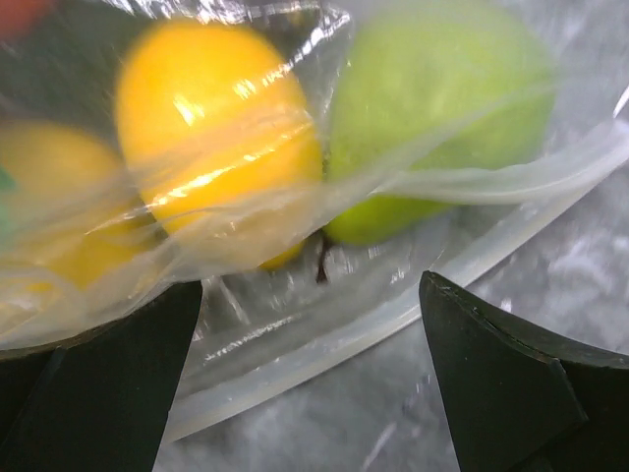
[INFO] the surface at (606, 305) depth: 0.155 meters
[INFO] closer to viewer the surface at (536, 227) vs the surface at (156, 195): the surface at (156, 195)
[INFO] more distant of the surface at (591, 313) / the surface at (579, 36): the surface at (579, 36)
